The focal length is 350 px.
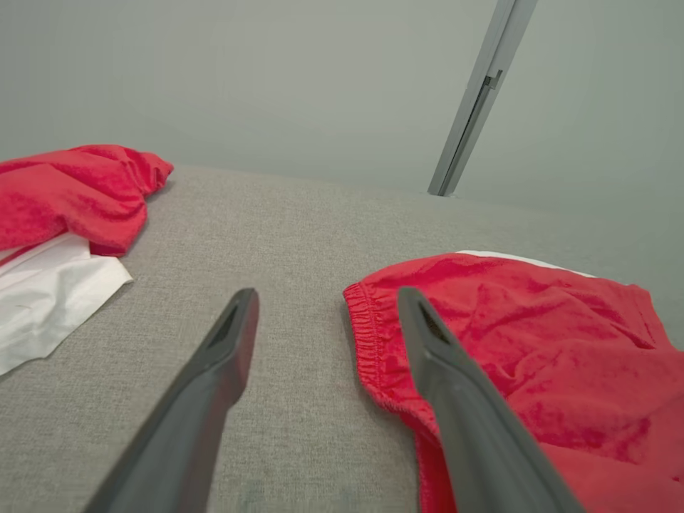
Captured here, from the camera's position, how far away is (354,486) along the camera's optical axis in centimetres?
18.5

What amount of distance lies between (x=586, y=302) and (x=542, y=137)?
56.5 centimetres

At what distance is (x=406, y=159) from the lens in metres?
0.746

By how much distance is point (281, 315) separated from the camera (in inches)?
10.13

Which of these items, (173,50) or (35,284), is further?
(173,50)

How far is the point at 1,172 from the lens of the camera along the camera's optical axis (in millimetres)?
277

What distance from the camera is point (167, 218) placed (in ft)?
1.083

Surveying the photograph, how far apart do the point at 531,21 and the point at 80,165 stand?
2.380ft

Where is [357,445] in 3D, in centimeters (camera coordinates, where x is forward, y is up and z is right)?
(20.0, -10.6, 0.9)

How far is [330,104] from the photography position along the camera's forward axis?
25.99 inches

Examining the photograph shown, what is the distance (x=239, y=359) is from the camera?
0.086m

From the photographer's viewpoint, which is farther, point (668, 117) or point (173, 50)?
point (668, 117)

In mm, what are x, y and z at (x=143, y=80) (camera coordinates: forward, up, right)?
(604, 313, -353)

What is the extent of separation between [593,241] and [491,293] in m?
0.284

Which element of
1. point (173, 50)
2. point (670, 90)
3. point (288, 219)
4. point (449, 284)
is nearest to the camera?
point (449, 284)

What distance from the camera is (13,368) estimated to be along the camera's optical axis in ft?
0.637

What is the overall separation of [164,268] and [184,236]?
4.5 cm

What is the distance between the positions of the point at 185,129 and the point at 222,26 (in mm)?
199

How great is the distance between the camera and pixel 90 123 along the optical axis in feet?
2.100

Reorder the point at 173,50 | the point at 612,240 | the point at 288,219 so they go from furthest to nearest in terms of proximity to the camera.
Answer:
the point at 173,50
the point at 612,240
the point at 288,219

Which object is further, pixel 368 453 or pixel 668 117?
pixel 668 117

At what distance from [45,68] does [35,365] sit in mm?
637

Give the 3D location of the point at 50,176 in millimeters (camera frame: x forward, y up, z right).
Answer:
(258, 61, -223)
